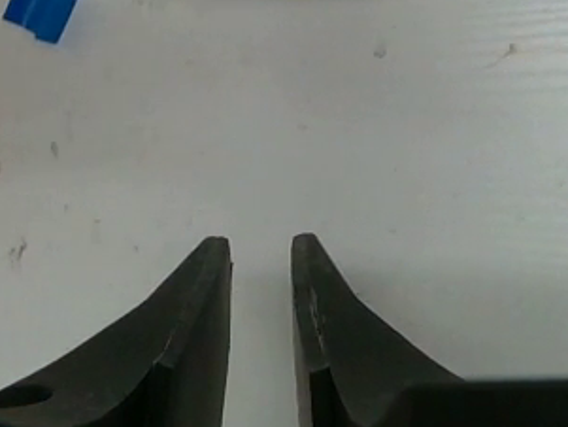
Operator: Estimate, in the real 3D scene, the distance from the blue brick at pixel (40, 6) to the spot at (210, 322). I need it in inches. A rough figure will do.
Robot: 6
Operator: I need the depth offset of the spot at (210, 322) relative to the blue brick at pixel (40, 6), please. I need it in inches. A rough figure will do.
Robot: -4
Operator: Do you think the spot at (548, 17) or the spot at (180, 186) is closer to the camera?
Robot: spot at (548, 17)
